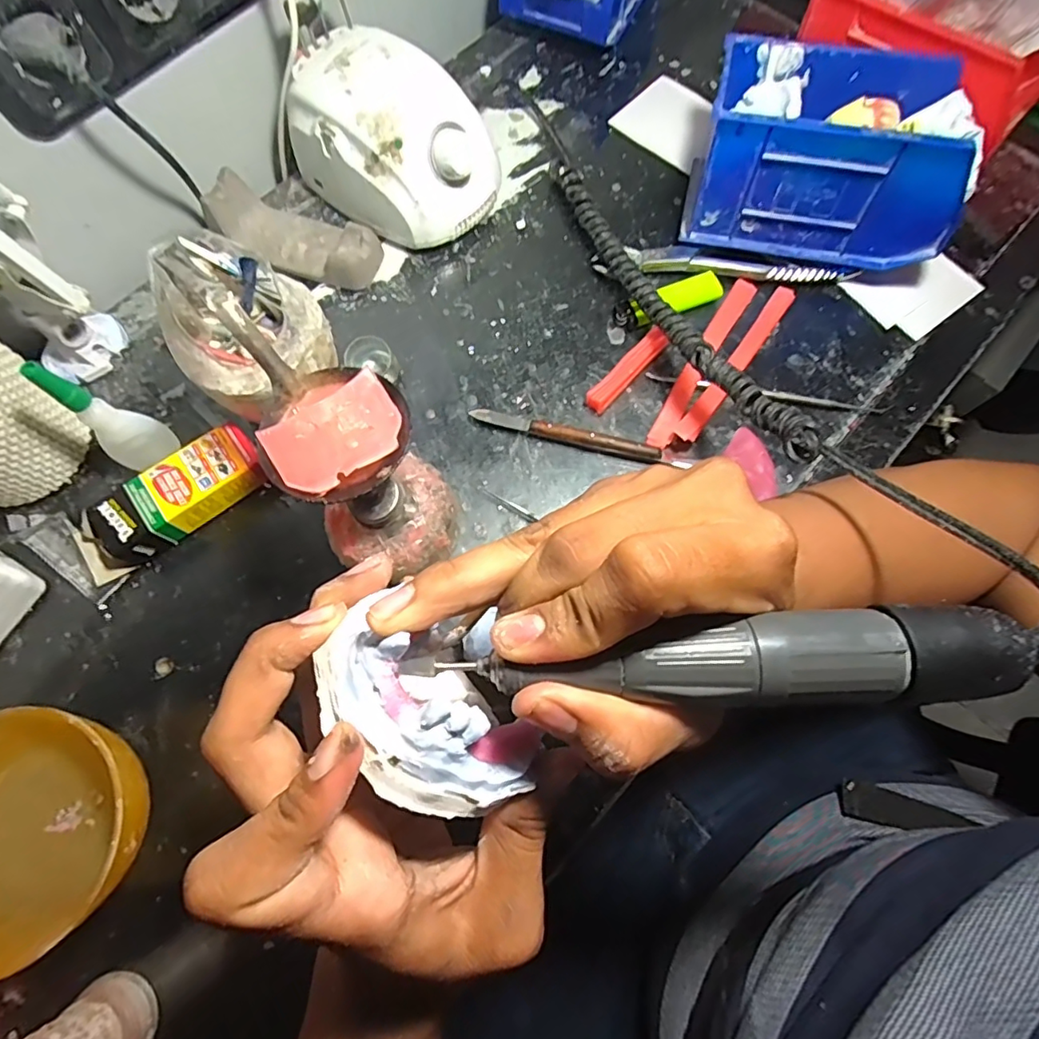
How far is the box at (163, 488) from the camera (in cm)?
35.6
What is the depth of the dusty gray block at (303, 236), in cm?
41.3
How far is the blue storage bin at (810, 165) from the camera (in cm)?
38.7
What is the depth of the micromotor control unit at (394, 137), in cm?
40.9
